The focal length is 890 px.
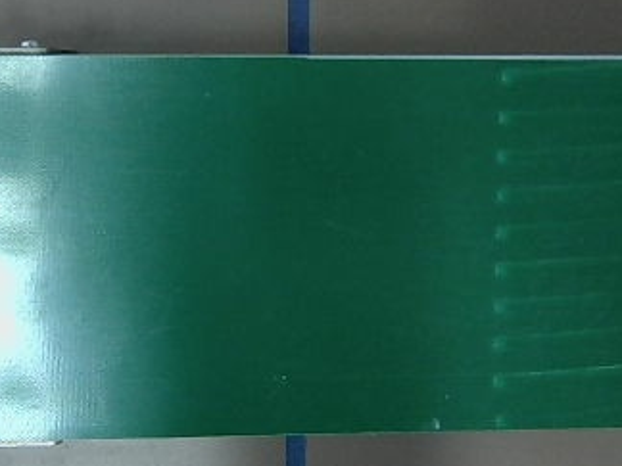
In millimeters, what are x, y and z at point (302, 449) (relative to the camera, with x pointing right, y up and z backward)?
(-4, -105, -434)

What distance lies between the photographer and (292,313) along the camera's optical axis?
1.158 feet

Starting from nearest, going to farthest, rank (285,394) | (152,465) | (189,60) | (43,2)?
(189,60)
(285,394)
(43,2)
(152,465)

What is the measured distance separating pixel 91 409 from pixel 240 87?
140mm

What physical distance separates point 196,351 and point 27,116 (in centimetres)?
11.2

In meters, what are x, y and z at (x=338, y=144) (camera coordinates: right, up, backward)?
(0.011, 0.034, -0.345)

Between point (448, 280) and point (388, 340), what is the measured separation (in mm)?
34

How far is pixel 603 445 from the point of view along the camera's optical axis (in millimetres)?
450

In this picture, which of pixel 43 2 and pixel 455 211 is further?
pixel 43 2

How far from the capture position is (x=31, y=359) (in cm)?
34.5

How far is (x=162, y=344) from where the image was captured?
350mm

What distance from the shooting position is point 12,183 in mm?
334

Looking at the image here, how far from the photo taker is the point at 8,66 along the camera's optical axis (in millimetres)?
327

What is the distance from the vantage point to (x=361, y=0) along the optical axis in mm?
402

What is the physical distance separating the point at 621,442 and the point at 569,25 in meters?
0.21

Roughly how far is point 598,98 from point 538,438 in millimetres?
180

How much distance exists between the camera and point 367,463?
43.9 cm

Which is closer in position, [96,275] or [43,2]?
[96,275]

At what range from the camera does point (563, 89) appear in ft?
1.15

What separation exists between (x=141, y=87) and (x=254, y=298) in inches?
3.67

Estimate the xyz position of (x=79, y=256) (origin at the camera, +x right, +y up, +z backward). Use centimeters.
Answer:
(-9.0, -0.9, -34.1)

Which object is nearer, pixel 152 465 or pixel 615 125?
pixel 615 125

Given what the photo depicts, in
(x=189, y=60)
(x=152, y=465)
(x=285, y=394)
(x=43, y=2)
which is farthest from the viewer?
(x=152, y=465)
